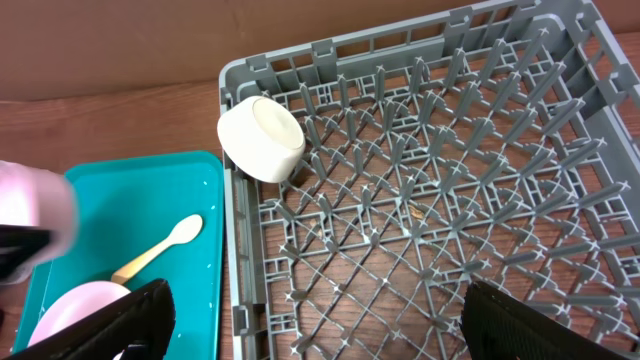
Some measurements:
Operator: How far is the point at 382,59 from where the picture was taken?
[a] 47.8 cm [b] 21.8 cm
Robot: [a]
Operator: How far is the point at 176,289 away from the point at 353,215?
[a] 27.2 cm [b] 14.2 cm
Robot: [a]
Operator: Is the point at 523,76 less than 20 cm away from where the picture was taken?
[a] Yes [b] No
Robot: [b]
Operator: Looking at this photo, what's the depth of the point at 386,38?
[a] 44.9 cm [b] 28.4 cm
Robot: [a]
Operator: Estimate how far the point at 59,27 lies from the point at 382,59 in the physical scene.
[a] 46.5 cm [b] 15.8 cm [c] 22.7 cm [d] 32.5 cm
Robot: [a]
Operator: Next, the distance between the point at 523,76 and the point at 386,38.
[a] 12.2 cm [b] 21.3 cm
Robot: [b]
Operator: Farther one, the point at 353,215 or the point at 237,335?
[a] the point at 237,335 [b] the point at 353,215
Robot: [b]
Operator: What is the distance between the camera and the point at 59,27?
[a] 77.0 cm [b] 45.7 cm
Robot: [b]
